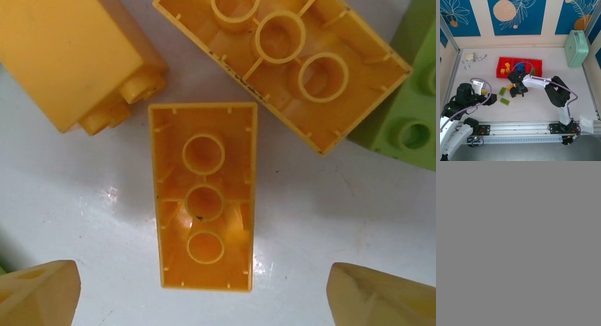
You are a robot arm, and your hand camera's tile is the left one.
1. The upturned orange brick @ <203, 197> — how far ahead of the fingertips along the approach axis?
1.5 cm.
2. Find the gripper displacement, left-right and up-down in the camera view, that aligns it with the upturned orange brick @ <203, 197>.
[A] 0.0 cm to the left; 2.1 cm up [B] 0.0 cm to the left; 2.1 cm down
[A]
